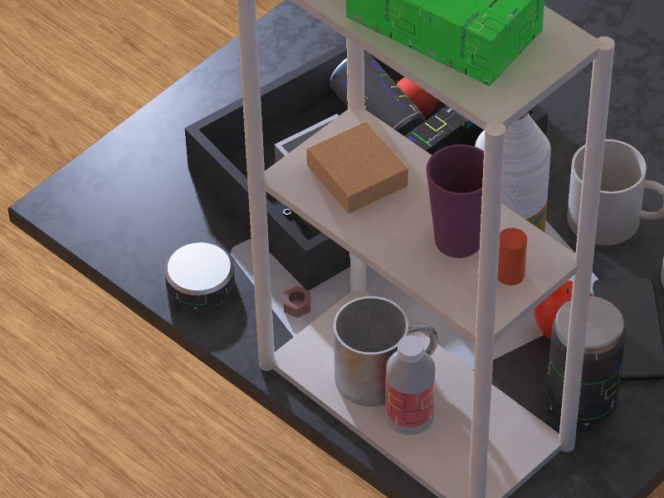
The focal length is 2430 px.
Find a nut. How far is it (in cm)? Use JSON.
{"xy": [297, 295], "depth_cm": 297.1}
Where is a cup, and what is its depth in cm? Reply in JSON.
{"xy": [456, 198], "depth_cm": 249.6}
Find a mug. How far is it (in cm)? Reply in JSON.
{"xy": [370, 346], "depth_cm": 290.2}
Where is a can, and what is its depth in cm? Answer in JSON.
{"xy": [199, 275], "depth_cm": 296.0}
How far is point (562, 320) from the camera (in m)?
2.76
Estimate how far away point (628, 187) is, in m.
3.06
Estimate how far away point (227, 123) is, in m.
3.10
